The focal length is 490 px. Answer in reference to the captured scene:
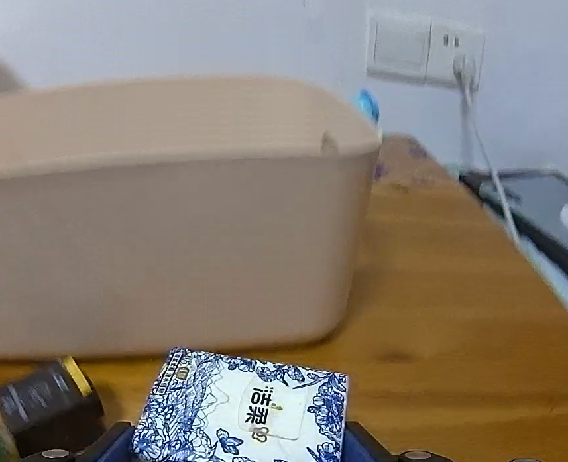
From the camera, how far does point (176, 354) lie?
0.145 m

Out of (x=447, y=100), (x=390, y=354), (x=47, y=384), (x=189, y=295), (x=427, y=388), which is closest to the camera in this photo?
(x=47, y=384)

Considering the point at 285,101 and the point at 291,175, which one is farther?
the point at 285,101

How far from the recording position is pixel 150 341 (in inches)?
9.79

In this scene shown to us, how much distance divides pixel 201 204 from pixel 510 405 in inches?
7.86

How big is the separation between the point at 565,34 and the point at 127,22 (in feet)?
2.156

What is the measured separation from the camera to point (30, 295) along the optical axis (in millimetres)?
220

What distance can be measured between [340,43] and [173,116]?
35.9 cm

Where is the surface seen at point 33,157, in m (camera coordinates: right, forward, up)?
(-0.207, 0.377, 0.069)

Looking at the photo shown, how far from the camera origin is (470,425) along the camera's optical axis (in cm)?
23.4

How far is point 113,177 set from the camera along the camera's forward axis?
0.196 metres

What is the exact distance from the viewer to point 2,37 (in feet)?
1.941

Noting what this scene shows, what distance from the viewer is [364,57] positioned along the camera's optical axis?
2.197 feet

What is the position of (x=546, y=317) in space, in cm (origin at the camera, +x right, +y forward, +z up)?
(19.6, 32.8, -5.6)

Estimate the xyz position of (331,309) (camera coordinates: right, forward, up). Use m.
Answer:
(0.026, 0.266, -0.042)

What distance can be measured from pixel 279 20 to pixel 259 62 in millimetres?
67

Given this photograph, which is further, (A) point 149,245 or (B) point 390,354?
(B) point 390,354

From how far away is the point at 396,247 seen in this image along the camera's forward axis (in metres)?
0.403

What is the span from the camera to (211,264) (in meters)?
0.230

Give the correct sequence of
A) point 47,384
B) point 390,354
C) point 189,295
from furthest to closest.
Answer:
point 390,354 → point 189,295 → point 47,384

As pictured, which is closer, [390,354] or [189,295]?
[189,295]

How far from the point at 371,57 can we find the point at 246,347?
0.529 meters

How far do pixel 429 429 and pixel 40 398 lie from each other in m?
0.190
